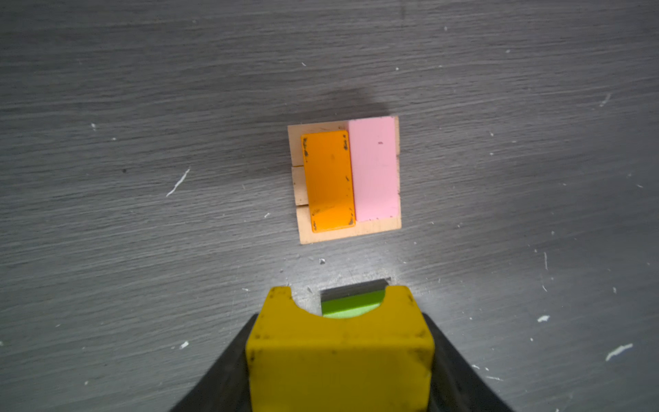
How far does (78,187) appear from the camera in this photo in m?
0.15

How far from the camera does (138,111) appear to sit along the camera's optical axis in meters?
0.15

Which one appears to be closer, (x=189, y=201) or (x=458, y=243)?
(x=189, y=201)

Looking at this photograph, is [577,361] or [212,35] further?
[577,361]

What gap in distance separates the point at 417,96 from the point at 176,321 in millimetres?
239

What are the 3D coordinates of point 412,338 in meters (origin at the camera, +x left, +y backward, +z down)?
(-0.024, -0.073, 0.042)

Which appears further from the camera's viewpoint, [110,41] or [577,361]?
[577,361]

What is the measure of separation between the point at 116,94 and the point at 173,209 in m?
0.07

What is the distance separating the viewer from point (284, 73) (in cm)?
15.5

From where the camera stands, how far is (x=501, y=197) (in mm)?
196

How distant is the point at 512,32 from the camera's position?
0.572 ft

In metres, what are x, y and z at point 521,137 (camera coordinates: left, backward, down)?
(-0.152, -0.190, -0.045)

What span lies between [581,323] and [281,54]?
0.36 metres

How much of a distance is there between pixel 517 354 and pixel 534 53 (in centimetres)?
25.5

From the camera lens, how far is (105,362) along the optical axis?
6.66 inches

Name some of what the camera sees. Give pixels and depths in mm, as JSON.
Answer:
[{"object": "counter", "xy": [142, 106], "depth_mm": 146}, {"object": "yellow block", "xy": [340, 353], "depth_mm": 70}, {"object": "orange block", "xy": [330, 180], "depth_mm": 143}, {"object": "pink block", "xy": [374, 167], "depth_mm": 145}, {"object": "tower", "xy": [353, 179], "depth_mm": 144}]

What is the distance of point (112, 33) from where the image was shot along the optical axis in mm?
138

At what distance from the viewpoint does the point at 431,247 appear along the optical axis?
193mm
